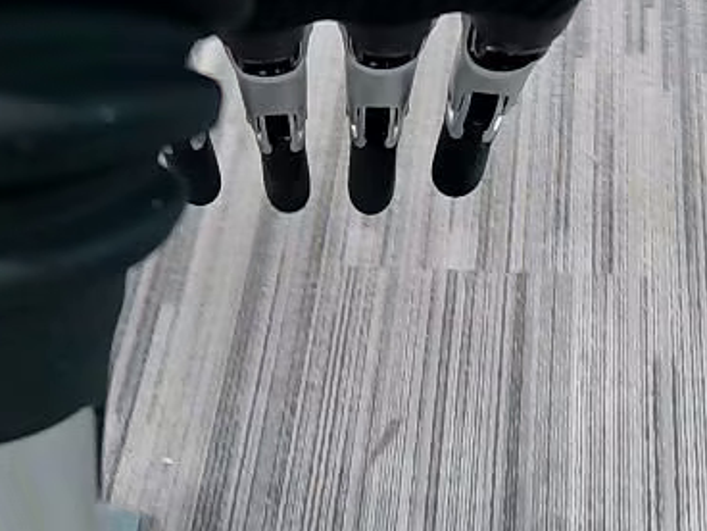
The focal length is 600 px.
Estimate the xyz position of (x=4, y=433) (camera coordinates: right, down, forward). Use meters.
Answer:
(-0.034, 0.016, 0.055)

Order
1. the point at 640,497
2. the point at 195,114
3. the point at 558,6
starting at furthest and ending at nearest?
the point at 640,497 > the point at 558,6 > the point at 195,114

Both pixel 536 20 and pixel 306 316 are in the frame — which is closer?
pixel 536 20

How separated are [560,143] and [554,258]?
13.5cm

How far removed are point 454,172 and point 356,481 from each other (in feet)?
1.368

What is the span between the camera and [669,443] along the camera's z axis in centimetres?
51.5

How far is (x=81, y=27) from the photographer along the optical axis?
0.047m

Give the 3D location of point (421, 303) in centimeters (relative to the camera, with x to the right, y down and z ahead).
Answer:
(6.6, 3.7, 59.5)

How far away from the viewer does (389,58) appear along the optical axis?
0.441ft

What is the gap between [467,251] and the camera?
617mm

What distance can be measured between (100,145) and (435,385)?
52.9 cm

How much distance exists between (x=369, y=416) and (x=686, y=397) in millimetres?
274

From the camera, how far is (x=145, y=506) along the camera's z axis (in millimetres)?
533

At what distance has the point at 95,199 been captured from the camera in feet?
0.171

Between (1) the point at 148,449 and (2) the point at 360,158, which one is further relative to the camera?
(1) the point at 148,449

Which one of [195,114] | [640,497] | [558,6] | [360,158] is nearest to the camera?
[195,114]

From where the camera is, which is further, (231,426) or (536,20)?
(231,426)

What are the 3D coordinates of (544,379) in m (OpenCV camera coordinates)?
(0.173, 0.104, 0.550)

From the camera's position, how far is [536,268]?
60.2 centimetres

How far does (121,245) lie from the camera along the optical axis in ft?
0.179

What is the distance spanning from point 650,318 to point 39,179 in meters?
0.599

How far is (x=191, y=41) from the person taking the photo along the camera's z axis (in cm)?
5.5

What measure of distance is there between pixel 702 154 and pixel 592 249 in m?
0.149
